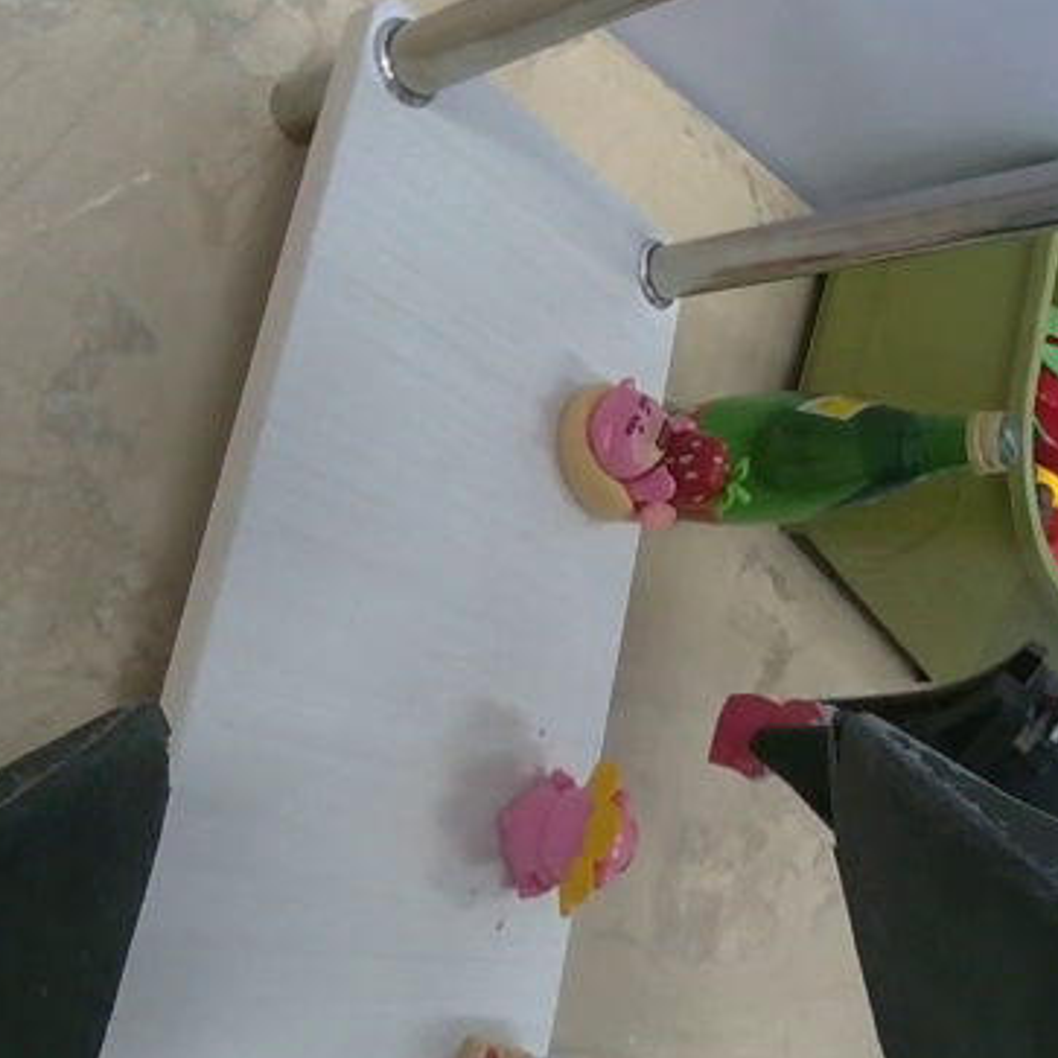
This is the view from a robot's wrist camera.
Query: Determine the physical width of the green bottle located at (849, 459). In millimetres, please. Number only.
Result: 54
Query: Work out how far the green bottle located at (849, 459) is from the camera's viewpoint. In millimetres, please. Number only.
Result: 545
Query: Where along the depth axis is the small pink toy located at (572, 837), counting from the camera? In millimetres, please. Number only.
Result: 403
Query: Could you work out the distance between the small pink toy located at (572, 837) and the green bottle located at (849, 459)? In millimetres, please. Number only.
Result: 243
